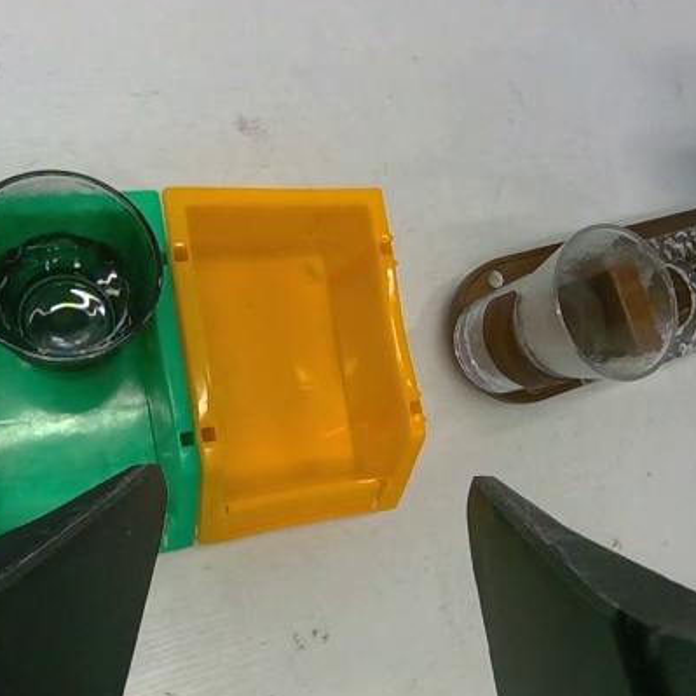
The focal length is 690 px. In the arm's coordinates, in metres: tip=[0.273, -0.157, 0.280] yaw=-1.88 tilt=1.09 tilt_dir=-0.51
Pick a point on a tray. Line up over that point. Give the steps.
Tray: at (13, 438)
Going straight down, the gripper lands at: (183, 503)
Error right in the image: about -0.084 m
Error up in the image: about 0.034 m
Image right, in the arm's axes = (cos(yaw), sin(yaw)) = (cos(-1.88), sin(-1.88)) = (-0.304, -0.953)
Image up, in the arm's axes = (-sin(yaw), cos(yaw)) = (0.953, -0.304)
Move = error right * image right + error up * image up = -0.084 * (-0.304, -0.953) + 0.034 * (0.953, -0.304) = (0.058, 0.070) m
Goal = tip + move = (0.273, -0.157) + (0.058, 0.070) = (0.331, -0.087) m
Distance to move = sqrt(0.058^2 + 0.070^2) = 0.091 m
Lined up already (within 0.02 m)? 0.091 >= 0.02, so no
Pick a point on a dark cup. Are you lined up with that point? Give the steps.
Dark cup: at (54, 252)
Going straight down, the gripper lands at: (183, 503)
Error right in the image: about -0.067 m
Error up in the image: about 0.118 m
Image right, in the arm's axes = (cos(yaw), sin(yaw)) = (cos(-1.88), sin(-1.88)) = (-0.304, -0.953)
Image up, in the arm's axes = (-sin(yaw), cos(yaw)) = (0.953, -0.304)
Move = error right * image right + error up * image up = -0.067 * (-0.304, -0.953) + 0.118 * (0.953, -0.304) = (0.133, 0.028) m
Goal = tip + move = (0.273, -0.157) + (0.133, 0.028) = (0.406, -0.129) m
Distance to move = sqrt(0.133^2 + 0.028^2) = 0.136 m
Lined up (within 0.02 m)? 0.136 >= 0.02, so no
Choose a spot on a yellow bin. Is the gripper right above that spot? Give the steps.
Yellow bin: at (302, 386)
Going straight down, the gripper lands at: (183, 503)
Error right in the image: about 0.077 m
Error up in the image: about 0.075 m
Image right, in the arm's axes = (cos(yaw), sin(yaw)) = (cos(-1.88), sin(-1.88)) = (-0.304, -0.953)
Image up, in the arm's axes = (-sin(yaw), cos(yaw)) = (0.953, -0.304)
Move = error right * image right + error up * image up = 0.077 * (-0.304, -0.953) + 0.075 * (0.953, -0.304) = (0.048, -0.096) m
Goal = tip + move = (0.273, -0.157) + (0.048, -0.096) = (0.321, -0.253) m
Distance to move = sqrt(0.048^2 + (-0.096)^2) = 0.107 m
Lined up (within 0.02 m)? 0.107 >= 0.02, so no
